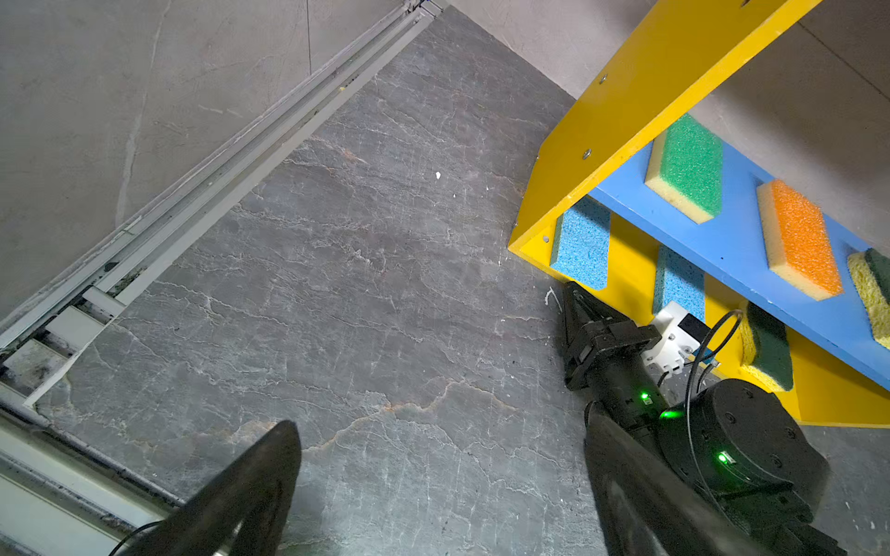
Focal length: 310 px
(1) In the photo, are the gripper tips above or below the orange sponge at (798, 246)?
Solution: The gripper tips appear below the orange sponge at (798, 246) in the photo.
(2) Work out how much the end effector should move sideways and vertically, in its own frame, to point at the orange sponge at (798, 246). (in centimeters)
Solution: You'd move 37 centimeters right and 4 centimeters down.
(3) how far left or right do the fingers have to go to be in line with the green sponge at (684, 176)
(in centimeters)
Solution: 23 centimeters right, roughly.
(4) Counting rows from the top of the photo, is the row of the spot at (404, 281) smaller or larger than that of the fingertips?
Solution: The row number is smaller for the spot at (404, 281).
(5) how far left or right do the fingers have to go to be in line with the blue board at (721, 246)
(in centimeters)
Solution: 28 centimeters right, roughly.
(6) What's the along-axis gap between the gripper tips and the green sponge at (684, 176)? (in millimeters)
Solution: Looks like 236 millimeters.
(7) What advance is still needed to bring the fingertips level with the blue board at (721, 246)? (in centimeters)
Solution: Looks like 22 centimeters.
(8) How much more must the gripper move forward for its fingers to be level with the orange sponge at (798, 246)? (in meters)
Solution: Approx. 0.23 meters.
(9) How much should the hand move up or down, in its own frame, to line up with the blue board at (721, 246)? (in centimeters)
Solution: You'd move 4 centimeters down.
